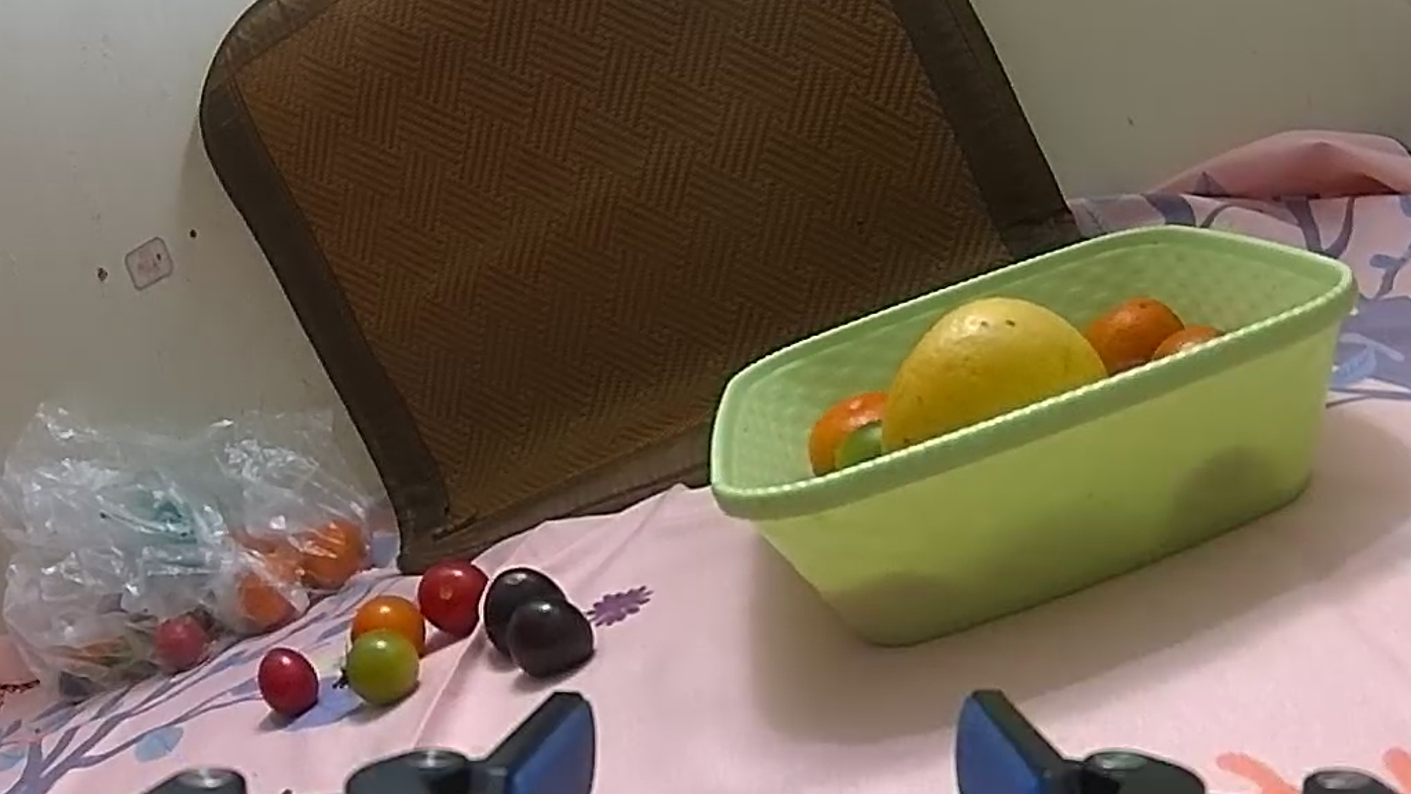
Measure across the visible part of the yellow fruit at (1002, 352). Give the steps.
Real size ≈ 5.2 cm
Edge pixels: (887, 393), (1074, 327)
Size in the image = √((1074 - 887)² + (393 - 327)²) = 198 px
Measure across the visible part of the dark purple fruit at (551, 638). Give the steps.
Real size ≈ 2.9 cm
Edge pixels: (505, 638), (592, 638)
Size in the image = 592 - 505 = 87 px
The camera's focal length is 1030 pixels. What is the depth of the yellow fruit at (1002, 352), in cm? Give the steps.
Distance from the camera = focal length × real size / size in the image = 1030 × 5.2 / 198 = 27.1 cm
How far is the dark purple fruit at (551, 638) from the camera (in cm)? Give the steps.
Distance from the camera = focal length × real size / size in the image = 1030 × 2.9 / 87 = 34.3 cm
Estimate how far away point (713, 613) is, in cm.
31.9
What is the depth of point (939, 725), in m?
0.221
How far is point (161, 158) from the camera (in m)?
0.516
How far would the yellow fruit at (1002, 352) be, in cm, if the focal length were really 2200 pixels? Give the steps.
Distance from the camera = focal length × real size / size in the image = 2200 × 5.2 / 198 = 57.8 cm
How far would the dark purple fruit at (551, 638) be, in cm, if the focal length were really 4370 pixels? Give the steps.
Distance from the camera = focal length × real size / size in the image = 4370 × 2.9 / 87 = 145.7 cm
